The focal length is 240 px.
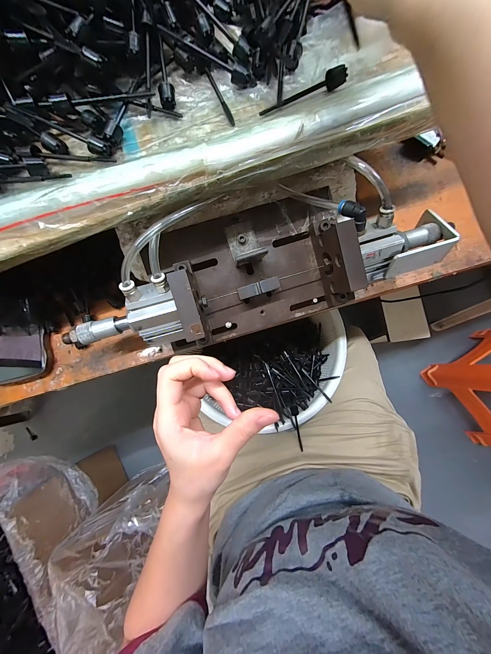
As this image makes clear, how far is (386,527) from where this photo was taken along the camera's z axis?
20.3 cm

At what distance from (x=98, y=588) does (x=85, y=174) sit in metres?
0.723

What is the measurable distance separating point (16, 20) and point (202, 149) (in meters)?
0.175

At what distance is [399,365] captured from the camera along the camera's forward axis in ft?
3.746

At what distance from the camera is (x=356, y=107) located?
21.9 cm

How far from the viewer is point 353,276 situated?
0.822 feet

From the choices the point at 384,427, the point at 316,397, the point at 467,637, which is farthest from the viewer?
the point at 316,397

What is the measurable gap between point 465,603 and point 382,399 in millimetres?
375

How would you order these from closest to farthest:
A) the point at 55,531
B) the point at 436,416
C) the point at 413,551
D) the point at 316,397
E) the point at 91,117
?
the point at 413,551 → the point at 91,117 → the point at 316,397 → the point at 55,531 → the point at 436,416

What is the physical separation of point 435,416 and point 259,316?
1.175m

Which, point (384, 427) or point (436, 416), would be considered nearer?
point (384, 427)

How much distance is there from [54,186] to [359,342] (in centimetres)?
57.7

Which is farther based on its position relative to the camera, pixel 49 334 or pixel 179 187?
pixel 49 334

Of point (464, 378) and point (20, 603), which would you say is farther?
point (464, 378)

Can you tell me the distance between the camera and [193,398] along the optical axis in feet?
0.718

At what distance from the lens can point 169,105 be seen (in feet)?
0.764

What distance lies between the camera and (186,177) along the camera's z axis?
0.216 metres

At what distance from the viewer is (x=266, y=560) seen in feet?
0.734

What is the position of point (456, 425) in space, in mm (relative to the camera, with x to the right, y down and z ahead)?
(865, 402, 1001)

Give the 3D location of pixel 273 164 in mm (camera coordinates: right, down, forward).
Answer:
(26, -151, 227)

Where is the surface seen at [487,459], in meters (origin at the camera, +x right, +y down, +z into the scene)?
(0.941, 0.515, 0.952)

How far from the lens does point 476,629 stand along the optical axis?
134mm

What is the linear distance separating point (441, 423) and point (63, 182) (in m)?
1.427
